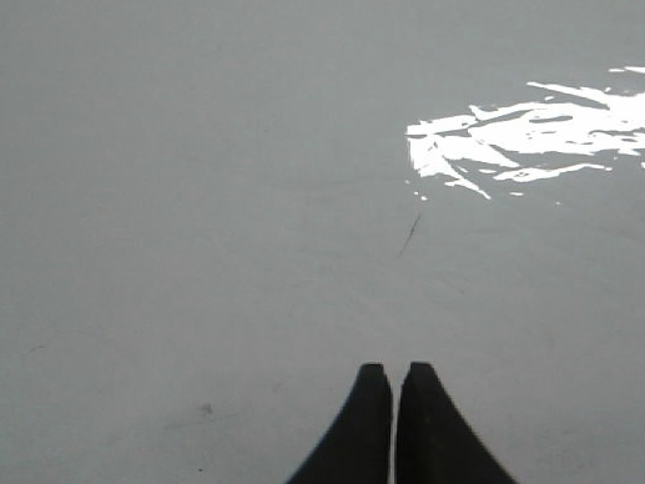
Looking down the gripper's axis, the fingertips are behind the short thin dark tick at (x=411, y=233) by 98 millimetres.
